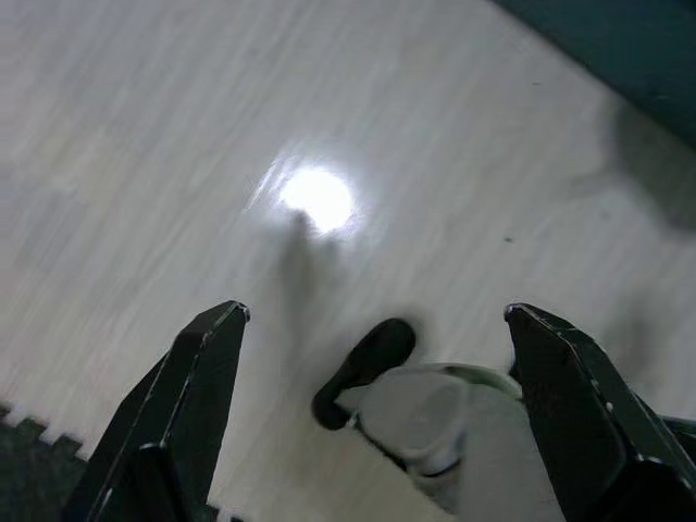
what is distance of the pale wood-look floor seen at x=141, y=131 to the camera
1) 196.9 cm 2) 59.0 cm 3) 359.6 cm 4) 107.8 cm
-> 2) 59.0 cm
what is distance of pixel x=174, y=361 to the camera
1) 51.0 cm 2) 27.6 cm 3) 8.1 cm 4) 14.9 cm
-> 3) 8.1 cm
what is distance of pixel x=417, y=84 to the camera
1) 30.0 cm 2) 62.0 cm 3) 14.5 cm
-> 2) 62.0 cm
